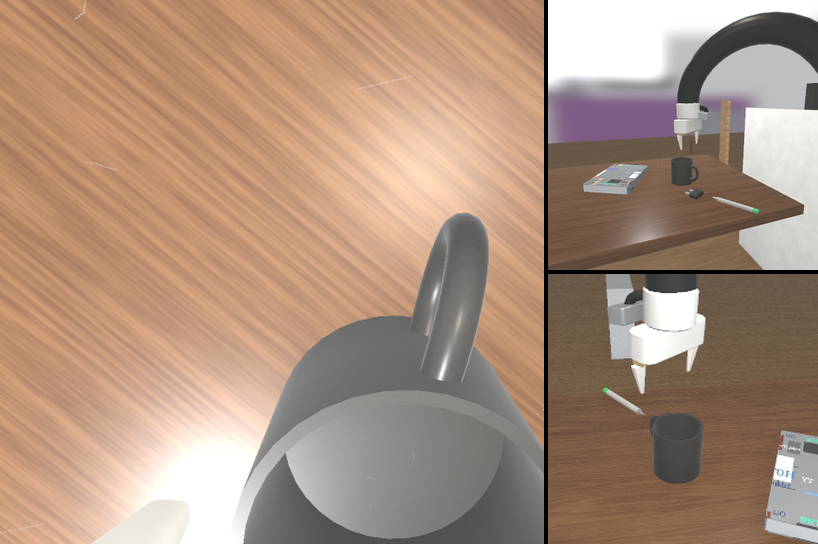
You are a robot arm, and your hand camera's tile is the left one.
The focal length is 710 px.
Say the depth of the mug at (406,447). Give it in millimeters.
It's about 223 millimeters away.
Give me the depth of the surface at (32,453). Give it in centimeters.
Approximately 24.4 centimeters.
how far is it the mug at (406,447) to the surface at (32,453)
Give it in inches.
~4.8 inches
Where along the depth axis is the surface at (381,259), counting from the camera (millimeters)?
220 millimeters.
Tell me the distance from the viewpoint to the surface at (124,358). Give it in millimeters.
Roughly 236 millimeters from the viewpoint.
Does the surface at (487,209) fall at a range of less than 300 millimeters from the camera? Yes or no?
Yes.
